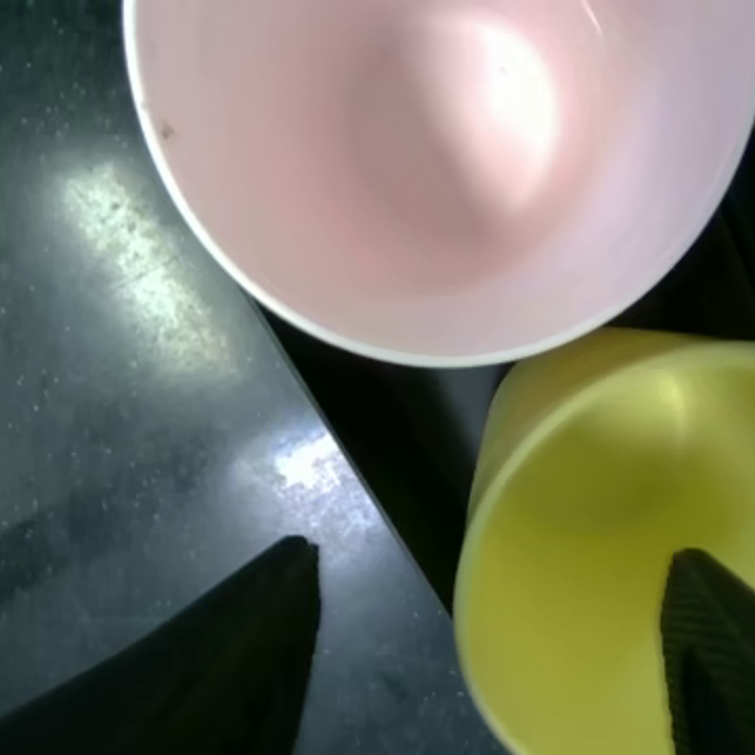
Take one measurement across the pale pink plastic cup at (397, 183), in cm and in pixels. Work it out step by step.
Real span ≈ 6.8 cm
Endpoints: (166, 183), (726, 183)
Span in the image = 726 - 166 = 560 px
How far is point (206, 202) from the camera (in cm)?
8.5
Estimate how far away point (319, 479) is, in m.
0.184
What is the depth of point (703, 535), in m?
0.139
